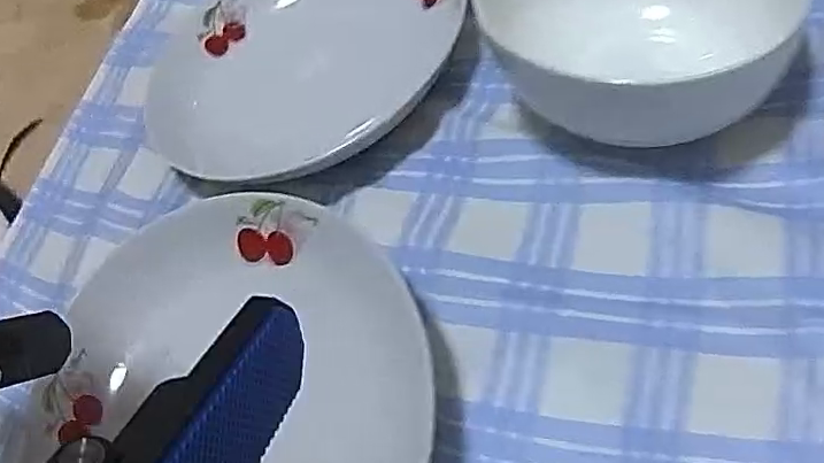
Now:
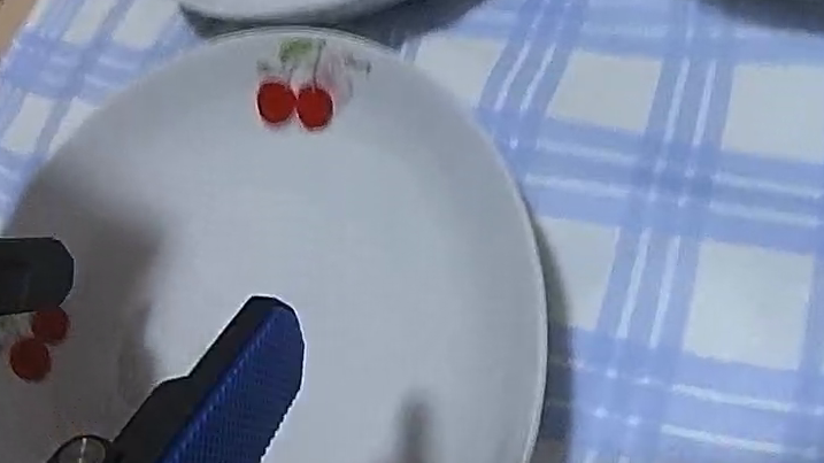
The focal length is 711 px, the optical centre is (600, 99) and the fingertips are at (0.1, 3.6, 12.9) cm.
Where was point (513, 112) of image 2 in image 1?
[421, 247]
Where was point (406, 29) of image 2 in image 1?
[344, 184]
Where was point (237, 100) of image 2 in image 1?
[222, 243]
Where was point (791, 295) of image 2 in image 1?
[617, 373]
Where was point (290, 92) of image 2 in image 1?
[261, 237]
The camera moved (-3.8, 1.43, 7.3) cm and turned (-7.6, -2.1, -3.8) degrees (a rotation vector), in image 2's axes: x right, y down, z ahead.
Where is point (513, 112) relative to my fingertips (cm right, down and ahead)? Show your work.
In image 1: (421, 247)
Lens distortion: too large to triangulate
Depth ≈ 20.6 cm
Right of the camera = (x − centre x) × depth / focal length = (513 − 600) × 20.6 / 711 = -2.5 cm
Down from the camera = (y − centre y) × depth / focal length = (112 − 99) × 20.6 / 711 = 0.4 cm
Offset = (right, down, depth) − fingertips = (-2.5, 0.4, 20.6) − (0.1, 3.6, 12.9) = (-2.6, -3.2, 7.7) cm
Between the fingers? no
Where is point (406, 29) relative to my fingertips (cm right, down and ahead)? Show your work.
In image 1: (344, 184)
Lens distortion: too large to triangulate
Depth ≈ 23.1 cm
Right of the camera ≈ -6.5 cm
Down from the camera ≈ -2.3 cm
Offset = (right, down, depth) − fingertips = (-6.5, -2.3, 23.1) − (0.1, 3.6, 12.9) = (-6.6, -5.9, 10.2) cm
Between the fingers? no
